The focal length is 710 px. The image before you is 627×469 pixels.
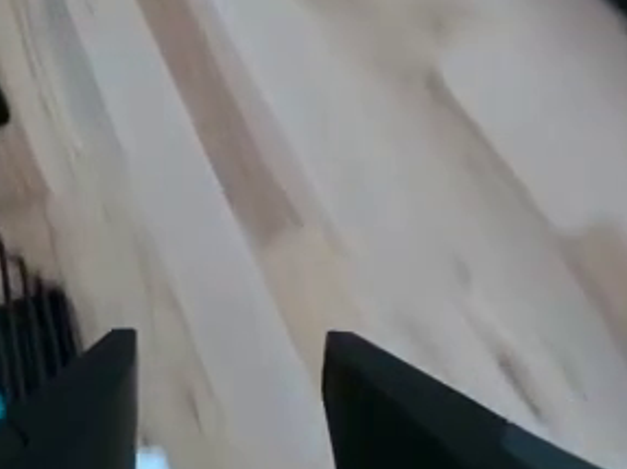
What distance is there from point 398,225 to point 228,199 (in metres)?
0.089

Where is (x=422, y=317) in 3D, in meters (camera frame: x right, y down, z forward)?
(0.048, 0.038, 0.342)

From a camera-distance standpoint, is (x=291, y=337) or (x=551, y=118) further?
(x=551, y=118)

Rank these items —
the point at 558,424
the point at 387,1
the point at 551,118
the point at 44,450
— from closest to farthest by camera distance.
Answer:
the point at 44,450 → the point at 558,424 → the point at 551,118 → the point at 387,1

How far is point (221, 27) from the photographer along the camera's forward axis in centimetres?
44.0

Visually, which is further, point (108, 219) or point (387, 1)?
point (387, 1)

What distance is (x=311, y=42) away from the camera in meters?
0.426

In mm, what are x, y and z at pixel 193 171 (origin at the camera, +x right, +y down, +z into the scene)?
(-68, -35, 392)

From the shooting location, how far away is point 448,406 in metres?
0.082

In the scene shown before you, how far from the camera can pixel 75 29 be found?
455 millimetres

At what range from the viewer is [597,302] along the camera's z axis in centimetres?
33.9

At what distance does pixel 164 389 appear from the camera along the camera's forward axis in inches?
13.19

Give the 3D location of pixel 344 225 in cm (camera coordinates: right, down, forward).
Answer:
(1.3, -0.4, 36.8)

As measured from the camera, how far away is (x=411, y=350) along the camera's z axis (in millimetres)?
335

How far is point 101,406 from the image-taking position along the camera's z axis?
7.5 centimetres

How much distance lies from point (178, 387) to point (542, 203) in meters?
0.194

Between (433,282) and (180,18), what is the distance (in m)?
0.235

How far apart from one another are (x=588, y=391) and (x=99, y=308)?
0.745 feet

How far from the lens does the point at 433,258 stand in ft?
1.165

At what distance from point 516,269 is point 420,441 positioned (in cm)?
28.4

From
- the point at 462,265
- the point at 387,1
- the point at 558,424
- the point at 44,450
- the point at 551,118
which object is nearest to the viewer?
the point at 44,450

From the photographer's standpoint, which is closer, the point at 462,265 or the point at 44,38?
the point at 462,265
